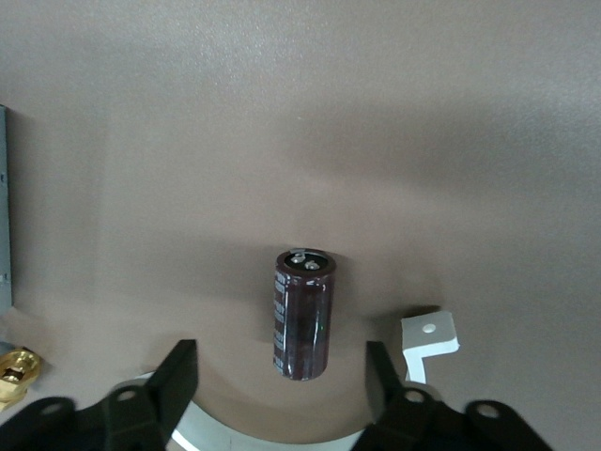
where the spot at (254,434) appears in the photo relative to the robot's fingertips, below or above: below
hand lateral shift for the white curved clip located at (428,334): right 2.8 inches
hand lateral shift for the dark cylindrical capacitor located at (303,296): right 0.4 inches
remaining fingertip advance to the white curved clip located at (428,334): 0.5 inches
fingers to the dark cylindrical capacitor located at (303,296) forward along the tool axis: 0.3 inches
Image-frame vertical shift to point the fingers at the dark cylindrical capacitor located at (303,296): up
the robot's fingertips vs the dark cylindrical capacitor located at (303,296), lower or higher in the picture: lower
